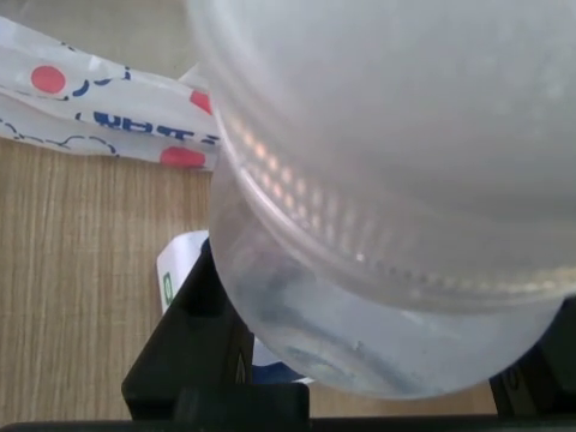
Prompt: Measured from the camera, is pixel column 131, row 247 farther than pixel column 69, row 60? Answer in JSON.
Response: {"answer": true}

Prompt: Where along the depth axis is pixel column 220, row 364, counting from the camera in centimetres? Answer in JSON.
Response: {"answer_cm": 7.2}

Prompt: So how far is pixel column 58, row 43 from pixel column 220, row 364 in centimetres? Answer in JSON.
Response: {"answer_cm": 19.2}

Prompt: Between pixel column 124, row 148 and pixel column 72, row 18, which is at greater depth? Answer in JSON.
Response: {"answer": "pixel column 72, row 18"}

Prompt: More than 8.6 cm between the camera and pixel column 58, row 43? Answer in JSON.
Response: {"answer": true}

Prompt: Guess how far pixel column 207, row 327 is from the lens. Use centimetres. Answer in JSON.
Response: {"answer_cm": 7.9}

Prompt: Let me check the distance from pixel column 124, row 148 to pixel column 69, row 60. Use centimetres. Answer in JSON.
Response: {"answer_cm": 6.3}

